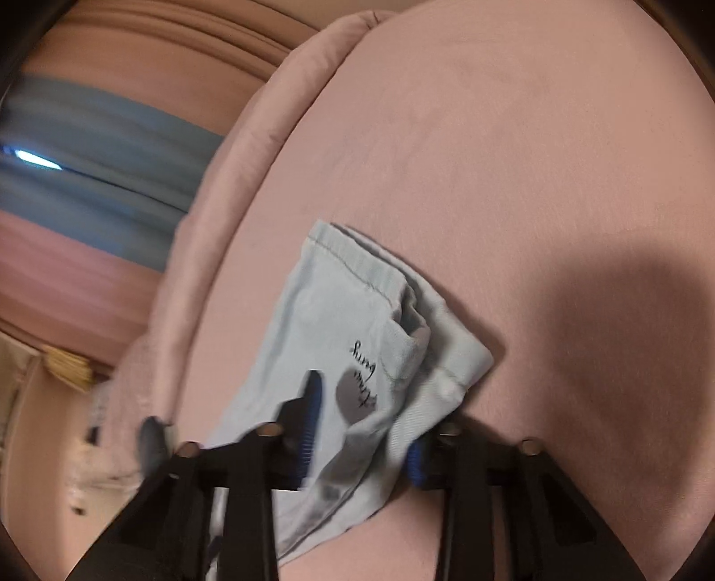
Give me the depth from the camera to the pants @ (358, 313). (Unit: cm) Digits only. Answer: 13.2
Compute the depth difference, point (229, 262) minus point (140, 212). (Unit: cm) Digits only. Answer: -50.8
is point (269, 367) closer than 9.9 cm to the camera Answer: no
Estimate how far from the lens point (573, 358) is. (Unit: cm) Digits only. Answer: 6.4
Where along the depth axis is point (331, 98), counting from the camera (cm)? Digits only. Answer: 32.6
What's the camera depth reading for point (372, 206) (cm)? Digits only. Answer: 17.2
